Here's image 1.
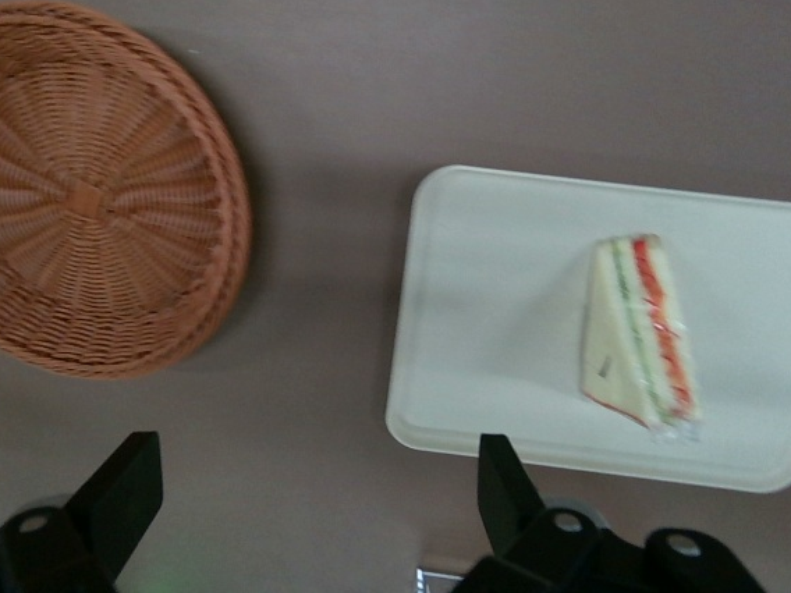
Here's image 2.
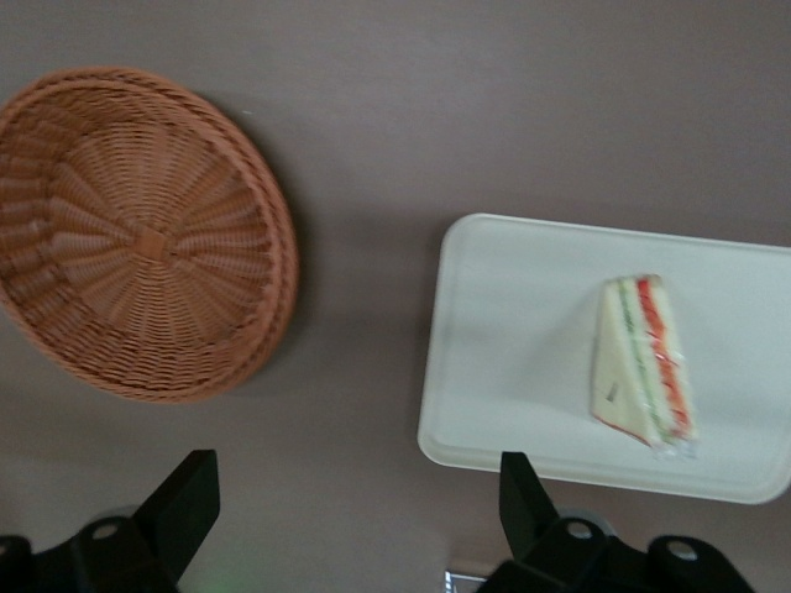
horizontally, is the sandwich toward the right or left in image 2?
right
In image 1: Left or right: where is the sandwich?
right
